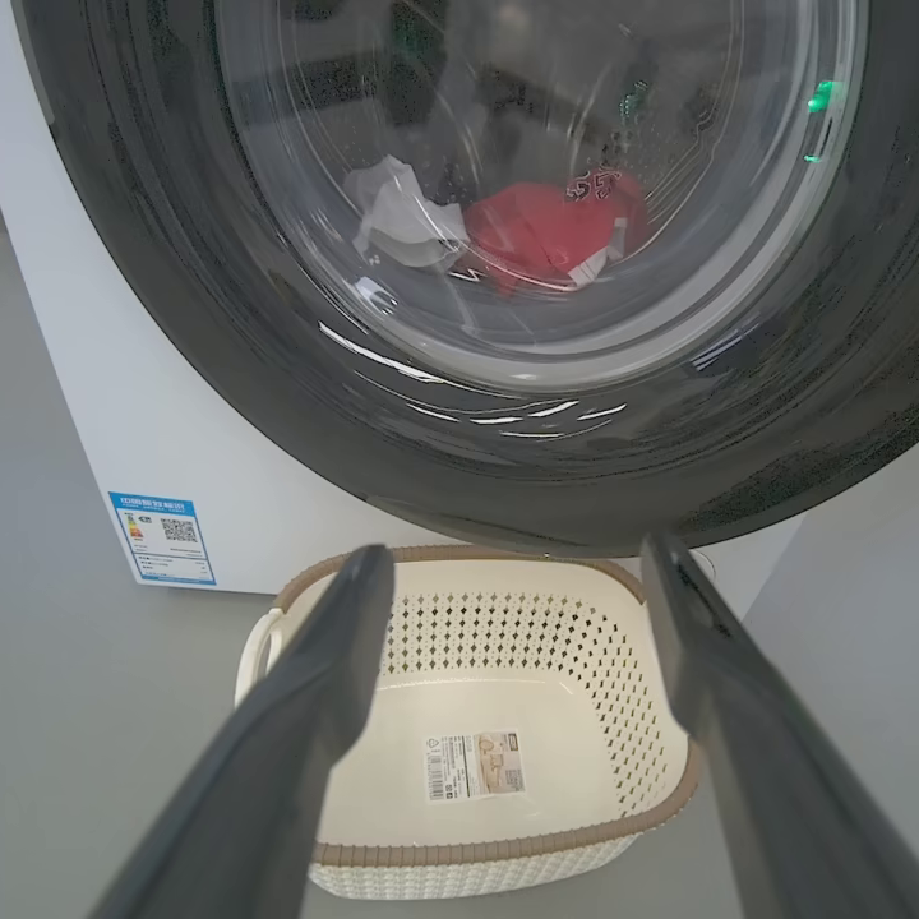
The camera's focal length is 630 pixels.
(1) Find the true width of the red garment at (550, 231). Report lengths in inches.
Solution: That'd be about 2.9 in.
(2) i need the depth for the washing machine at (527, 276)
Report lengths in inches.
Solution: Depth: 17.1 in.
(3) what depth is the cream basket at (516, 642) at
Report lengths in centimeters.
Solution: Roughly 52.3 cm from the viewpoint.
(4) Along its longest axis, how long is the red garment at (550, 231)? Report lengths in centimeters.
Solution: I make the red garment at (550, 231) about 12.3 cm.
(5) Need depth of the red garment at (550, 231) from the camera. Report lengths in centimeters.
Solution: Estimated at 43.4 cm.
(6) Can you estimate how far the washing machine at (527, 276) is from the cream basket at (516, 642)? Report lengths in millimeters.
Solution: I get 298 mm.
